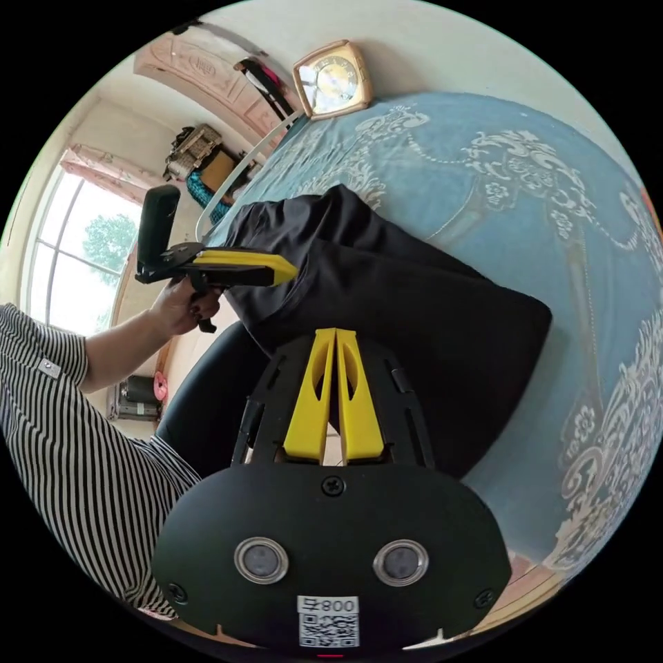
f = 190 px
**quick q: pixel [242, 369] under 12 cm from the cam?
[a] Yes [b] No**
b

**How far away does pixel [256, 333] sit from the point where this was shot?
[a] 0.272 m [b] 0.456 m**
a

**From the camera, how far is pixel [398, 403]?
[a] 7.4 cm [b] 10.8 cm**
a

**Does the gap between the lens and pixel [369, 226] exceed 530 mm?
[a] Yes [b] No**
b

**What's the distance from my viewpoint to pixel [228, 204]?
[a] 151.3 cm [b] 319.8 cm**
a

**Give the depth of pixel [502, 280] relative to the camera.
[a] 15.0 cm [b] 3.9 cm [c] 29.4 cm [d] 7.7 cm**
a

